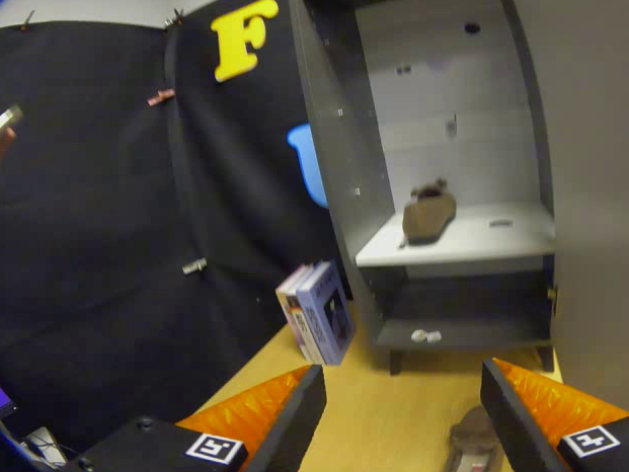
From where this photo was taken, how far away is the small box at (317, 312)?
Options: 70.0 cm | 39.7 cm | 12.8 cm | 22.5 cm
70.0 cm
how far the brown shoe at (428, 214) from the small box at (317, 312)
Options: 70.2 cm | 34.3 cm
34.3 cm
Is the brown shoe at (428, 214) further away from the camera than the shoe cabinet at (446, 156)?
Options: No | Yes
No
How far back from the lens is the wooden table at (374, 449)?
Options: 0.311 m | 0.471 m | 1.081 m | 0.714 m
0.471 m
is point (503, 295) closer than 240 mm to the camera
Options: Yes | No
No
